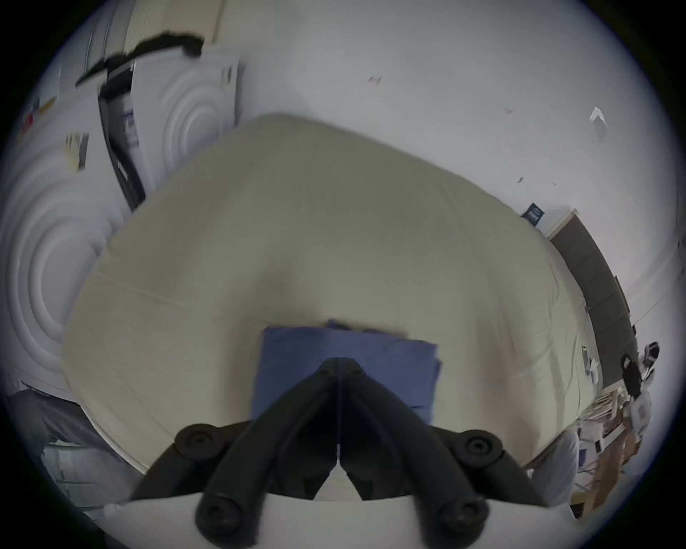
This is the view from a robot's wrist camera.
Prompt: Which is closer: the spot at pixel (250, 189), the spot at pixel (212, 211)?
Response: The spot at pixel (212, 211), I think.

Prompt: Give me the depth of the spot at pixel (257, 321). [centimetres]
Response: It's 25.0 centimetres away.

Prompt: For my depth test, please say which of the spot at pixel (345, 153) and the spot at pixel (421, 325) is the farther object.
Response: The spot at pixel (345, 153) is further away.

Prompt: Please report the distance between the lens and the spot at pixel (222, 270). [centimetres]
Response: 27.2 centimetres or so.

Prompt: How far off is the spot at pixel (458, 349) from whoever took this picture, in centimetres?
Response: Depth: 30.4 centimetres.

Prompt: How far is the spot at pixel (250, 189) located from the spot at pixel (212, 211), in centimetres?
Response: approx 9.7 centimetres

